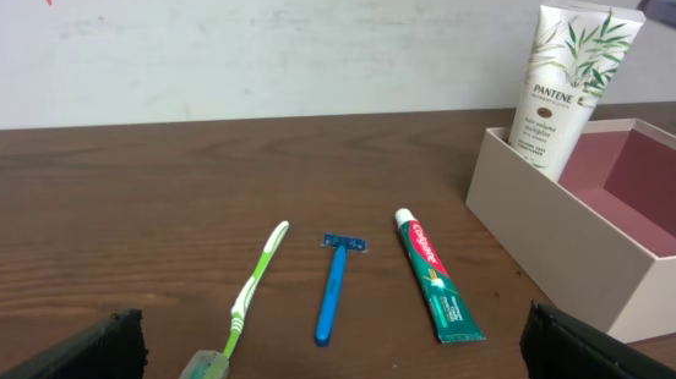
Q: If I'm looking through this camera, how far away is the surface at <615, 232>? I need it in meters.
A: Approx. 0.271 meters
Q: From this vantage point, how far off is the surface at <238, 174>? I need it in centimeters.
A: Approx. 47.0 centimeters
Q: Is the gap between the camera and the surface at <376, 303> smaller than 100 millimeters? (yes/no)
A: No
